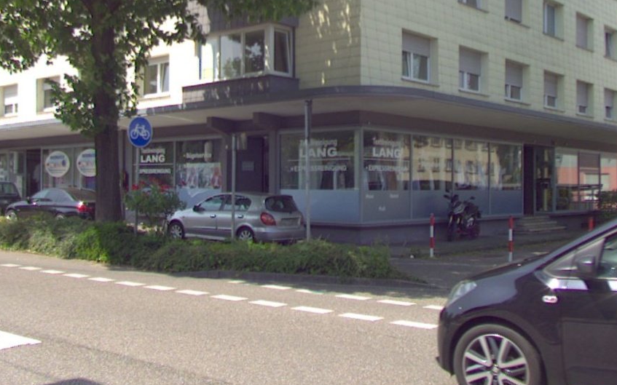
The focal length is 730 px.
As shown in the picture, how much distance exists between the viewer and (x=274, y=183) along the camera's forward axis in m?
26.2

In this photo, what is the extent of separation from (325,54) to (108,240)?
9.04m

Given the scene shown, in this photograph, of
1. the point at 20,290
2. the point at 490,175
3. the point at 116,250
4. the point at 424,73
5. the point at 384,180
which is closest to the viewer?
the point at 20,290

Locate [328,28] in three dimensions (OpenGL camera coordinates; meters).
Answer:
(0.57, 4.45, -20.13)

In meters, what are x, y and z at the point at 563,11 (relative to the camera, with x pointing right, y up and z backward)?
(10.33, 7.19, -29.95)

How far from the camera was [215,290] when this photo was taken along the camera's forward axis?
11558 millimetres

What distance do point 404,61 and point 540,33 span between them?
9.15 m

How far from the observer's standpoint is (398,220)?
20811 millimetres

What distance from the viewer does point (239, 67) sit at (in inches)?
916

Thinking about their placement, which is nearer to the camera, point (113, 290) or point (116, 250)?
point (113, 290)

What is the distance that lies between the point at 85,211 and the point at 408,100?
10746mm

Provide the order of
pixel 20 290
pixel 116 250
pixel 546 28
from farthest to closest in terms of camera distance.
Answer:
pixel 546 28 → pixel 116 250 → pixel 20 290

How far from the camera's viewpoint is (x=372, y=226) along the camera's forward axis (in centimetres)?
1965

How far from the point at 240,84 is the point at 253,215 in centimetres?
504

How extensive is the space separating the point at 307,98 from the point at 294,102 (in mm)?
446

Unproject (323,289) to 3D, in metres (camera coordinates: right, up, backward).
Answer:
(0.23, -1.52, -11.90)

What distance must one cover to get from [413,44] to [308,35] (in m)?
3.41

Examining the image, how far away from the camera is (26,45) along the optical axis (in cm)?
1991

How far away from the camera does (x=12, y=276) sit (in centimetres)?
1278

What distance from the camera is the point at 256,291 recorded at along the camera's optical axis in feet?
37.8

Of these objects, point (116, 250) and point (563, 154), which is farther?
point (563, 154)

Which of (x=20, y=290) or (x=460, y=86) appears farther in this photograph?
(x=460, y=86)

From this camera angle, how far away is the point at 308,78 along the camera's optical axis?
20.6m
